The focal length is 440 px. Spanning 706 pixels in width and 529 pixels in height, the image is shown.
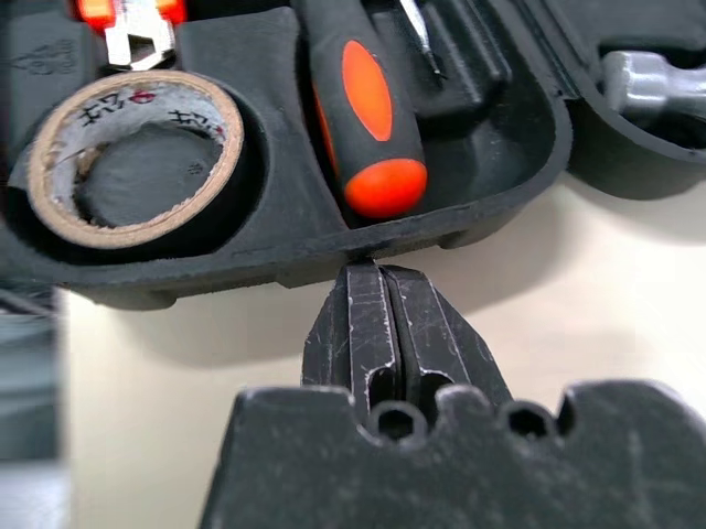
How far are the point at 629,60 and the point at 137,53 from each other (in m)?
0.16

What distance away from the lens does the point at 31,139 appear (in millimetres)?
125

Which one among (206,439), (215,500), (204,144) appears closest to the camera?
(215,500)

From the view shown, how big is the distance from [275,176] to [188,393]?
6.1 centimetres

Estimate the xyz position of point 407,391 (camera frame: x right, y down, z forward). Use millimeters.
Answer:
(9, 19, 65)

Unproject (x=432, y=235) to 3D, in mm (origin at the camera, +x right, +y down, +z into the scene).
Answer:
(21, -7, 111)

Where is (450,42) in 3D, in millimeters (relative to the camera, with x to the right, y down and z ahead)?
(36, -77, 152)

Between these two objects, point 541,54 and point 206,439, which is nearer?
point 206,439

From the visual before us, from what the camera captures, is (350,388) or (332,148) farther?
(332,148)

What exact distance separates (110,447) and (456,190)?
12.3cm

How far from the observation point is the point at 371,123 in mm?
121

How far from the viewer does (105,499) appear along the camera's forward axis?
0.10 metres

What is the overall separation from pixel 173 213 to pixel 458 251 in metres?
0.08

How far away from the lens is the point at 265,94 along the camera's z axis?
0.429 ft

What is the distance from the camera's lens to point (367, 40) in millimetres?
134

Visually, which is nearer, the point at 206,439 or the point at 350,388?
the point at 350,388

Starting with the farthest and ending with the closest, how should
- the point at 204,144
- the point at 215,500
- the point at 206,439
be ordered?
1. the point at 204,144
2. the point at 206,439
3. the point at 215,500

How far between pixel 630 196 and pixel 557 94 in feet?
0.14

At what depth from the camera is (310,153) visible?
124 mm

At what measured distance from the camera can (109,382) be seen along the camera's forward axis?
113mm

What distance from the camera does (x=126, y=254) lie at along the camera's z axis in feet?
0.36

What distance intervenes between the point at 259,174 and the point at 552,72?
9.6 centimetres

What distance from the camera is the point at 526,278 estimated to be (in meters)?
0.13
